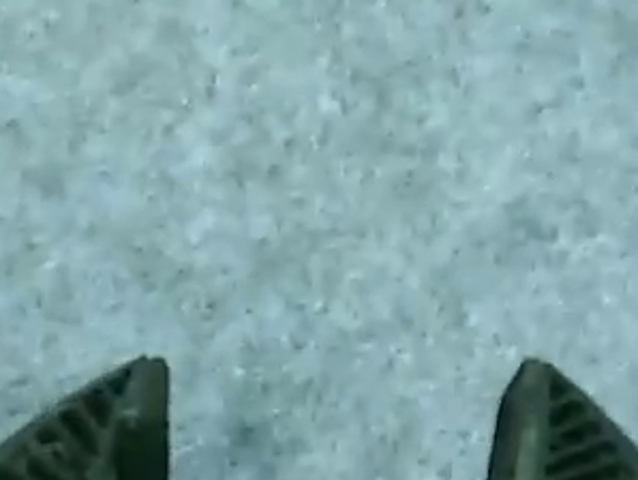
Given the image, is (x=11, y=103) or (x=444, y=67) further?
(x=444, y=67)

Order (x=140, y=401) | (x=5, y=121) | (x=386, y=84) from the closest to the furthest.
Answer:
(x=140, y=401)
(x=5, y=121)
(x=386, y=84)

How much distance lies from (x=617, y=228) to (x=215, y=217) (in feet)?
0.225

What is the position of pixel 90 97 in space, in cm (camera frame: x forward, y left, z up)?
(14.0, 3.4, 2.1)

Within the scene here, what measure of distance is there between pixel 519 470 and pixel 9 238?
75 millimetres

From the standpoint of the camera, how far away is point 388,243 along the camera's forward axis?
15.3 cm

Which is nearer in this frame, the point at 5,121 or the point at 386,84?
the point at 5,121

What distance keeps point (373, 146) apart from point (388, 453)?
1.87 inches

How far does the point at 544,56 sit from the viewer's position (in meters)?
0.165

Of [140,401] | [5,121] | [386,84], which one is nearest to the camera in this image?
[140,401]

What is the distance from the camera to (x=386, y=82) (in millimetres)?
156

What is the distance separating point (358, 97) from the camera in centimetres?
15.4

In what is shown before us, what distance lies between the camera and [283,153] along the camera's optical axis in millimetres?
149

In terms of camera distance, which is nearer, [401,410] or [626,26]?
[401,410]

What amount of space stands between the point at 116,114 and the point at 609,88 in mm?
84

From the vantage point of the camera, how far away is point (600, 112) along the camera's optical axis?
167 mm

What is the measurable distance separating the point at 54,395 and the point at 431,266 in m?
0.061

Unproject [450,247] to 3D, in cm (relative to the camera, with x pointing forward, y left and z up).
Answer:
(15.6, -2.1, -0.1)

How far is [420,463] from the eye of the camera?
151mm

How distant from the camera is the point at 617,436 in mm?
111

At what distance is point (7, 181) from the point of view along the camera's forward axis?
0.135m

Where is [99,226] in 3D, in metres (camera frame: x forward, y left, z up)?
(0.138, 0.032, 0.002)
